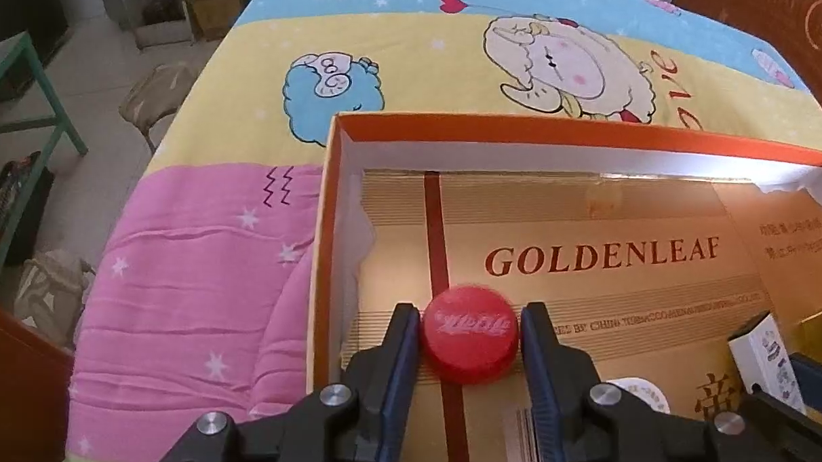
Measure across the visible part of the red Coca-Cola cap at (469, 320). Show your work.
Physical size: about 3.0 cm
Edge pixels: (469, 285), (469, 383)
Size in the image = 383 - 285 = 98 px
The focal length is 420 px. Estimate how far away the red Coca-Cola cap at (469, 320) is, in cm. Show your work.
Depth = focal length * physical size / size in the image = 420 * 3.0 / 98 = 12.9 cm
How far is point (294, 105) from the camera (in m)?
0.19
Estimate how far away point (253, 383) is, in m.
0.11
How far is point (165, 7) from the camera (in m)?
1.26
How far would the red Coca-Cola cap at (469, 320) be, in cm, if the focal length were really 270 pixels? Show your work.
Depth = focal length * physical size / size in the image = 270 * 3.0 / 98 = 8.3 cm
